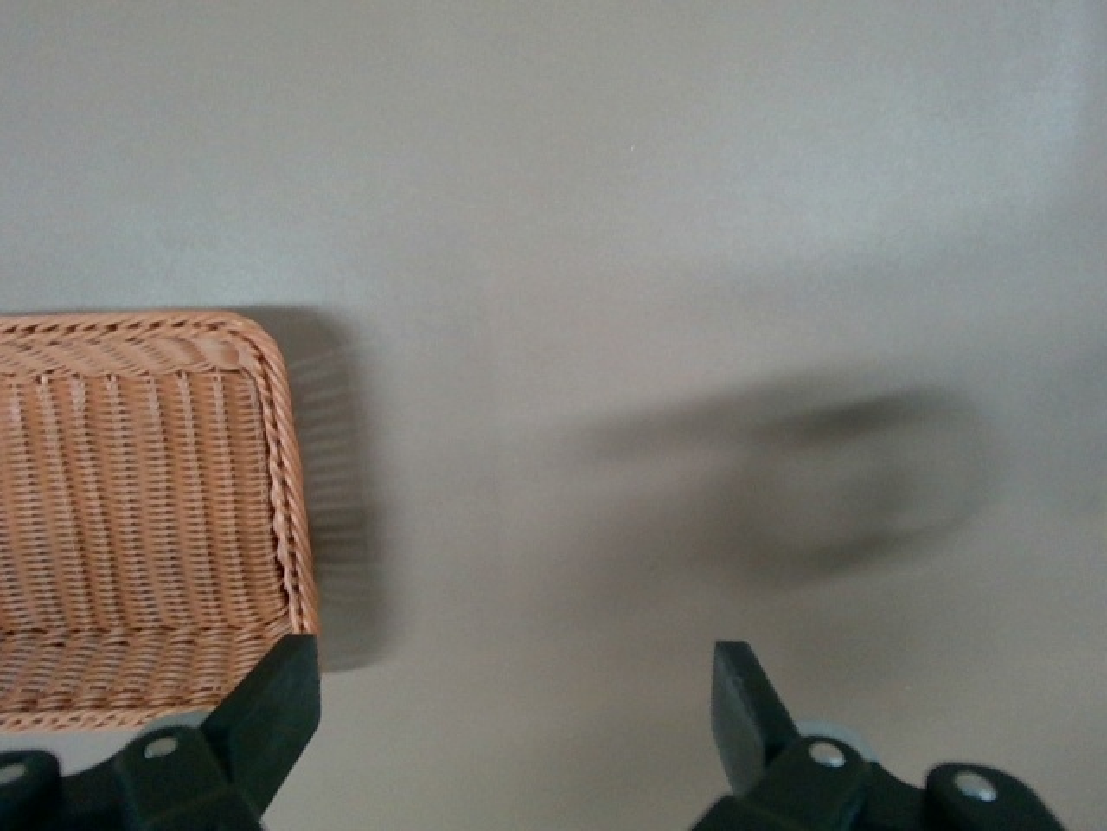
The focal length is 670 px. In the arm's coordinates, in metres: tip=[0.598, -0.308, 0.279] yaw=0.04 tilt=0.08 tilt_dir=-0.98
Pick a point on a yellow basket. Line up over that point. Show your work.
Yellow basket: pixel (156, 554)
Going straight down, the gripper lands at: (526, 454)
Gap right in the picture ≈ -0.246 m
Gap up in the picture ≈ -0.059 m
Picture right, in the arm's axes = (cos(yaw), sin(yaw)) = (cos(0.04), sin(0.04)) = (0.999, 0.040)
Picture up, in the arm's axes = (-sin(yaw), cos(yaw)) = (-0.040, 0.999)
Move = gap right × picture right + gap up × picture up = -0.246 × (0.999, 0.040) + (-0.059) × (-0.040, 0.999) = (-0.243, -0.069) m
Target = tip + move = (0.598, -0.308) + (-0.243, -0.069) = (0.355, -0.377) m
Length of the move = √((-0.243)² + (-0.069)²) = 0.253 m
Already lined up (within 0.02 m)? 0.253 ≥ 0.02, so no
